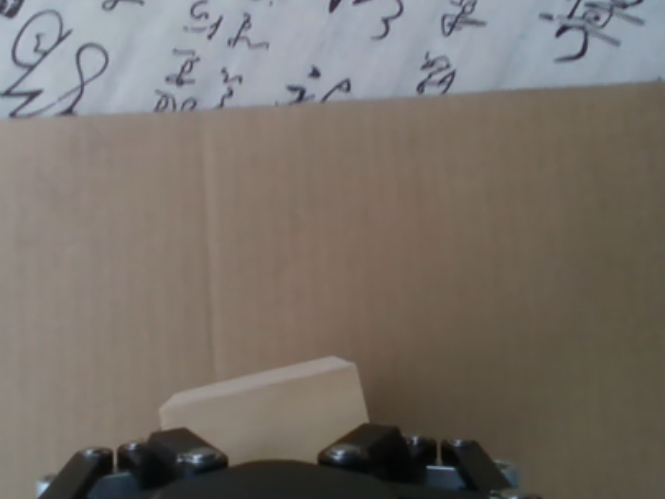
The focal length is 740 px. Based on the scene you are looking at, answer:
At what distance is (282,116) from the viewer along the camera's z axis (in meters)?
0.326

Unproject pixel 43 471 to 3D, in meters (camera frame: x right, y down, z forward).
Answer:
(-0.121, 0.093, 0.307)

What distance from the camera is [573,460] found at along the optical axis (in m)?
0.321

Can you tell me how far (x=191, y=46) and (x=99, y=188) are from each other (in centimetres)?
7.6

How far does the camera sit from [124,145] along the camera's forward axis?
32.1 cm

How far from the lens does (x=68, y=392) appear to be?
1.019 feet

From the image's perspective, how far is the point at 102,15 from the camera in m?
0.330

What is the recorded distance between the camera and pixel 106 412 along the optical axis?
0.311 meters

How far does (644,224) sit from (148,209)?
214 mm

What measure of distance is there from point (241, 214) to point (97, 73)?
0.303 feet

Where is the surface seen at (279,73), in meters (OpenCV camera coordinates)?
(-0.024, -0.080, 0.333)

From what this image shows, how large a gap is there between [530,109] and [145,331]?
19.4cm

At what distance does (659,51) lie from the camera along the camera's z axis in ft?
1.123

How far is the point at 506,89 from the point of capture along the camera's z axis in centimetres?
33.7

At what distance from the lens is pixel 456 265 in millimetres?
324

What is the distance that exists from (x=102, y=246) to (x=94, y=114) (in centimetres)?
6.0

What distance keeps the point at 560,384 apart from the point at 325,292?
0.106 metres

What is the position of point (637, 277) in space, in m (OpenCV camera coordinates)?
(0.130, 0.012, 0.328)
